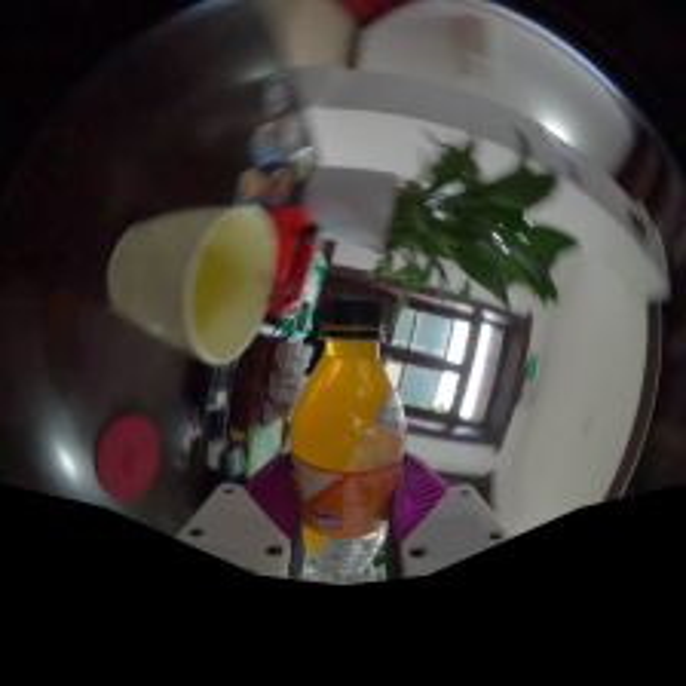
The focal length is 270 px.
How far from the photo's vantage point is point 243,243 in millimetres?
163

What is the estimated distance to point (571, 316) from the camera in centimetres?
244.8

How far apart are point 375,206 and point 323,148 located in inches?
41.77

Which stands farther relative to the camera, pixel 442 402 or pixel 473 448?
pixel 442 402

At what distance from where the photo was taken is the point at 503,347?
136.00 inches

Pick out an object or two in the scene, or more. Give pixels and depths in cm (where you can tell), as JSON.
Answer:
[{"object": "window", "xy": [430, 344]}, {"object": "clear plastic bottle", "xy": [347, 430]}, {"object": "green leafy plant", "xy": [476, 225], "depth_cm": 35.2}, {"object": "pale yellow cup", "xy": [200, 280], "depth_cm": 16.9}, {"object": "red lid", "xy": [130, 457]}]

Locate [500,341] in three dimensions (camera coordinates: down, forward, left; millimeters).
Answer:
(-1, 3465, -2295)

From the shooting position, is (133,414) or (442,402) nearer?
(133,414)

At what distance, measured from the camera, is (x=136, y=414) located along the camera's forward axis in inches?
6.59

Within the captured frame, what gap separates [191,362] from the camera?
24.8 centimetres

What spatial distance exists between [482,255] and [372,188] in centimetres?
20.8

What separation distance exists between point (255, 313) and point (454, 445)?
3.587 m

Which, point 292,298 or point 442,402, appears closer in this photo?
point 292,298

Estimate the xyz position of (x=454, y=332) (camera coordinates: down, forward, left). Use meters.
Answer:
(-0.130, 3.540, -1.543)

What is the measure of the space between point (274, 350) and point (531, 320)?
3710 mm

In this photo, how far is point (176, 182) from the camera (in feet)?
0.495

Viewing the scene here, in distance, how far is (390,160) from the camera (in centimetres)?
111.2

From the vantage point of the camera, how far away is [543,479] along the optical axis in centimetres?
212.1
